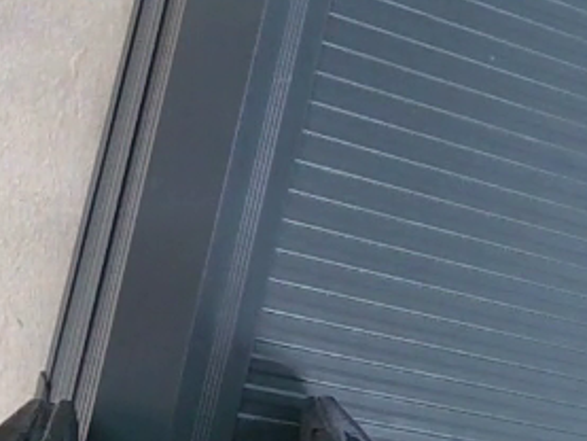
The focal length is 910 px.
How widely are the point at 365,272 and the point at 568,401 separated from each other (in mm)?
48

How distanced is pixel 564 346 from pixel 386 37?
64 mm

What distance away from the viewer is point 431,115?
158mm

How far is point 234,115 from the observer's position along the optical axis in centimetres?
14.5

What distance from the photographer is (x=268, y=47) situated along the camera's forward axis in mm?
147

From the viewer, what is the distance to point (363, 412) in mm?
154

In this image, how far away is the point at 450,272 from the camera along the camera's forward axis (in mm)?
159

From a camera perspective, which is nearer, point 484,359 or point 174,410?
point 174,410

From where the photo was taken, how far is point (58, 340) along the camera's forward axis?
212mm

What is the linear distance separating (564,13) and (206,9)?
65 mm

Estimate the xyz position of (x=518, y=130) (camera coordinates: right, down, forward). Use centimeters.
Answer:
(3.9, -1.6, 16.4)

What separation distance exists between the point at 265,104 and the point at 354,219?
0.079 feet

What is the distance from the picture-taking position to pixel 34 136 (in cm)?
22.9

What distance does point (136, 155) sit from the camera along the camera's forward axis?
0.160 m

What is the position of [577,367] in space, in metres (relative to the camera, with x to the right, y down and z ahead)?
(0.052, 0.027, 0.169)

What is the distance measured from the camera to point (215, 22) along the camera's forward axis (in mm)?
148

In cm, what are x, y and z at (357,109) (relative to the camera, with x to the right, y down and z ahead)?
(1.0, -1.8, 15.3)

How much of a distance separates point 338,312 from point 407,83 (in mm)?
40
